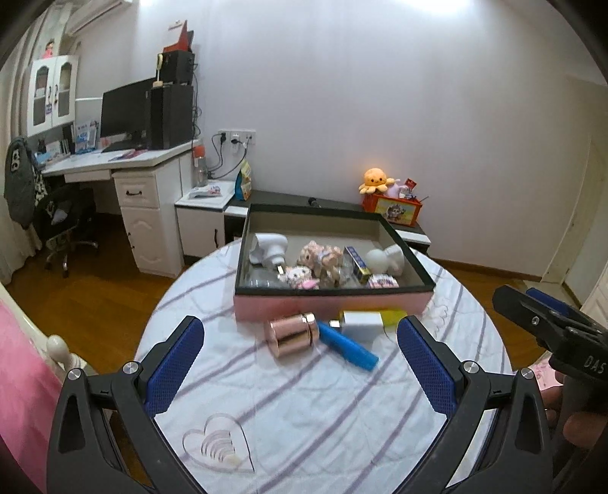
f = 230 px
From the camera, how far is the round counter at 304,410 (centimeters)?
Maybe 19.5 cm.
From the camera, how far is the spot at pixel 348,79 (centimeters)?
Maybe 106.9 cm.
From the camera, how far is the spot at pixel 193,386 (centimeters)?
Maybe 19.6 cm.
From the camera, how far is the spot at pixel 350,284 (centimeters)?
Maybe 36.2 cm.
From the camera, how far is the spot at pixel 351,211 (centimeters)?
Maybe 47.7 cm.
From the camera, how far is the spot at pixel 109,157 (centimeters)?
Maybe 94.8 cm.
